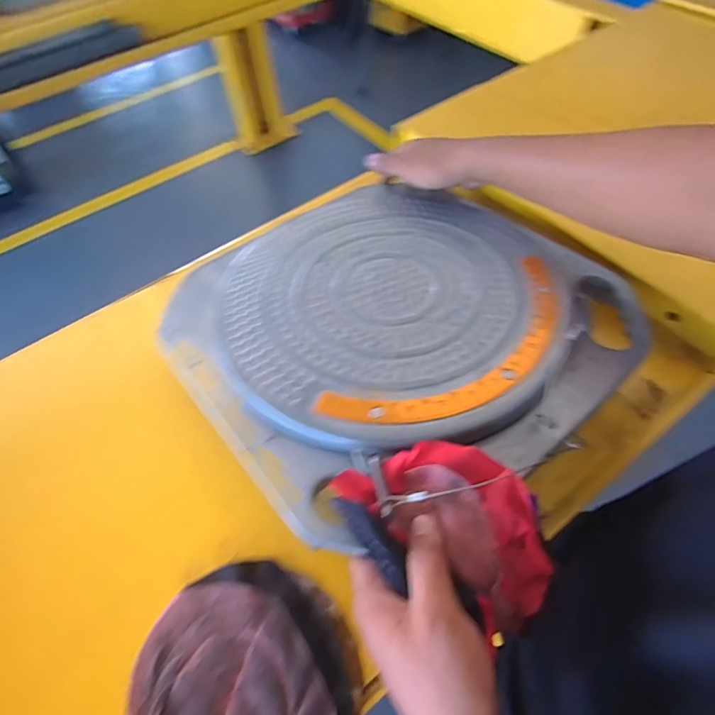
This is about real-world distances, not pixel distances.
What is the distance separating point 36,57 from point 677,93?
138.8 centimetres

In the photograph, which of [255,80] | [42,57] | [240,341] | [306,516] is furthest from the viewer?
[255,80]

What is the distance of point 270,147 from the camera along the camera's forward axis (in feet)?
8.378

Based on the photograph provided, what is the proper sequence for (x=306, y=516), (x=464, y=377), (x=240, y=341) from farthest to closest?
1. (x=240, y=341)
2. (x=464, y=377)
3. (x=306, y=516)

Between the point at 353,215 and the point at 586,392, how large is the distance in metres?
0.310

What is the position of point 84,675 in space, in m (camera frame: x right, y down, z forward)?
(-0.320, 0.373, 0.526)

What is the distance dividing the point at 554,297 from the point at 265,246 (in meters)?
0.303

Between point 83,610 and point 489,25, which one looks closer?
point 83,610

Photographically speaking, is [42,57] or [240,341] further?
[42,57]

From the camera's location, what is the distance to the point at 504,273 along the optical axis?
1.432 feet

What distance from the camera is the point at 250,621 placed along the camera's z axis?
34.8 centimetres

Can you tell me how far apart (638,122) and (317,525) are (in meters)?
1.031

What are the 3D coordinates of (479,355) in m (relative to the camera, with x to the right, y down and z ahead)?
(0.103, -0.002, 0.376)

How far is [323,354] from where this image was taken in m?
0.388

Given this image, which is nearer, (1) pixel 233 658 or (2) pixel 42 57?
(1) pixel 233 658

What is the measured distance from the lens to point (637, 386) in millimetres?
440

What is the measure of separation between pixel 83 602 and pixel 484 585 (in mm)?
538

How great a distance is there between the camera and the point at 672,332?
0.466 m

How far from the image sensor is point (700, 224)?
13.93 inches

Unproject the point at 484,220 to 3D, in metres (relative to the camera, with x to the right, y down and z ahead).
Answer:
(0.140, -0.152, 0.497)

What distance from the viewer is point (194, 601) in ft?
1.159

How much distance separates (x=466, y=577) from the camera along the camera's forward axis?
279 mm

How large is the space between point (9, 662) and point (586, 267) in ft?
2.454
